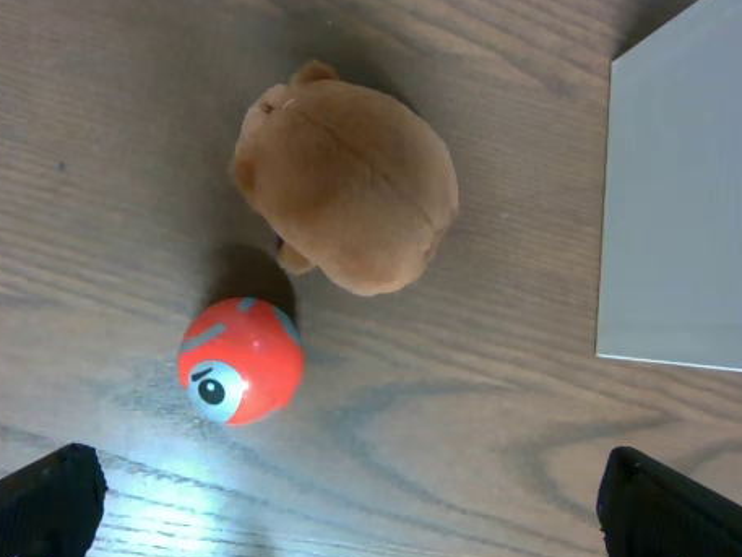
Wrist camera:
From the wrist camera, does the orange ball show up left or right of the gripper? Answer in JSON. -> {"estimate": "left"}
Give me the range from the camera to the orange ball. [metres] Answer in JSON. -> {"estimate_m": 0.223}
Lateral offset, tool tip to the box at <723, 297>? [metres] Answer in JSON. Positive means right. -> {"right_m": 0.166}
How far is the eye at <215, 379> laterally from where the fingertips are? [metres] Answer in JSON. Count right as positive. -> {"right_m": -0.053}
